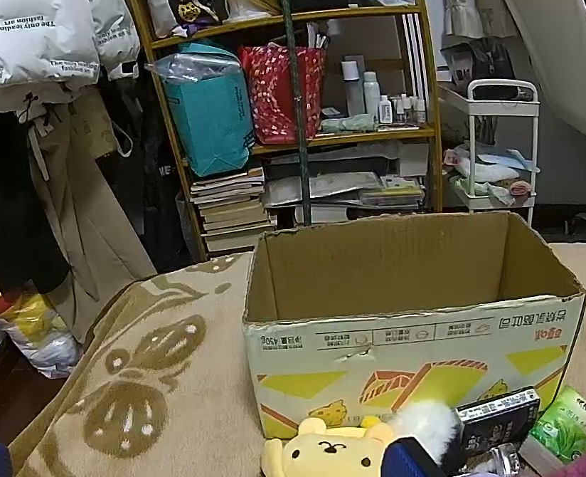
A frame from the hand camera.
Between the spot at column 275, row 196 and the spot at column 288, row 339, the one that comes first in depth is the spot at column 288, row 339.
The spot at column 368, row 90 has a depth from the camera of 1146 mm.
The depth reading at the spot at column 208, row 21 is 990 mm.
